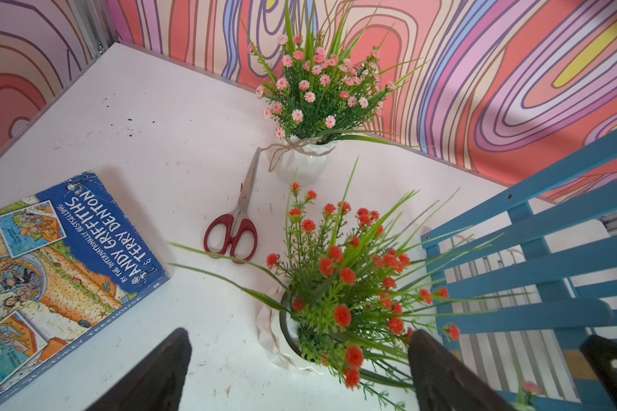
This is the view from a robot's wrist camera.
Compared with the jaws, the blue book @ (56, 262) is off to the left.
To be level with the blue book, the gripper must still advance 10.8 centimeters.
